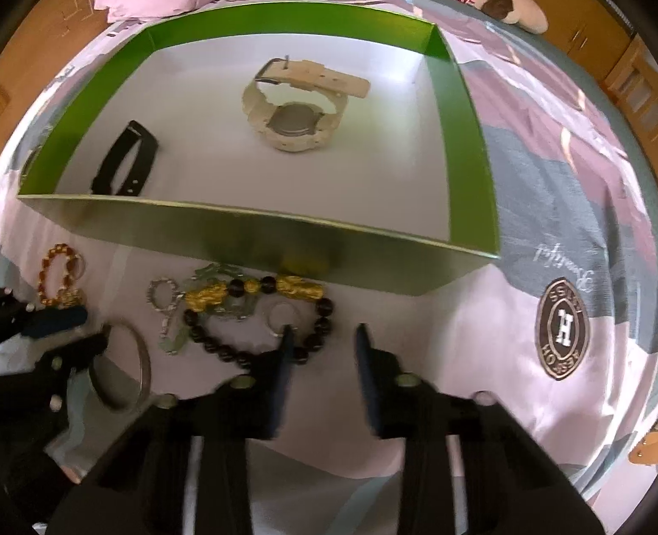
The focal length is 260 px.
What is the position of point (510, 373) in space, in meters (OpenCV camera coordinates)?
(0.116, 0.068, 0.127)

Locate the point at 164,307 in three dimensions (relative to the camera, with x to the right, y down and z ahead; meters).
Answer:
(-0.095, 0.023, 0.128)

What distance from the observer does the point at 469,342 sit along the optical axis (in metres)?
0.122

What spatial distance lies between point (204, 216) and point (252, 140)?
0.112 m

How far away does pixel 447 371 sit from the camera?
11.7 centimetres

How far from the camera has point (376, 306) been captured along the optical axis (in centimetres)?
13.5

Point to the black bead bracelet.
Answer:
[261, 325]

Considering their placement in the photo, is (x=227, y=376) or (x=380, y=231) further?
(x=227, y=376)

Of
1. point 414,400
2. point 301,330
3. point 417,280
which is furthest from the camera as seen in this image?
point 301,330

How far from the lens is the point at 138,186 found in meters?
0.132

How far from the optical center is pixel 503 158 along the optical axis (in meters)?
0.170

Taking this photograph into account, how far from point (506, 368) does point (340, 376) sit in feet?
0.348

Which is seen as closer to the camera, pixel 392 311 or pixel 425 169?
pixel 392 311

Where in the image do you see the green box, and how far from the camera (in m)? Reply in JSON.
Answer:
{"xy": [253, 241], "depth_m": 0.092}

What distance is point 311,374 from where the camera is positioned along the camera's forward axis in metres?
0.125

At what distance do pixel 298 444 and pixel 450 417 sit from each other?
0.088 metres

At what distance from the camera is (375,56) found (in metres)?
0.166

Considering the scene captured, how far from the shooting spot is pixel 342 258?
95 mm

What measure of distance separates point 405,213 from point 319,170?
0.193 ft
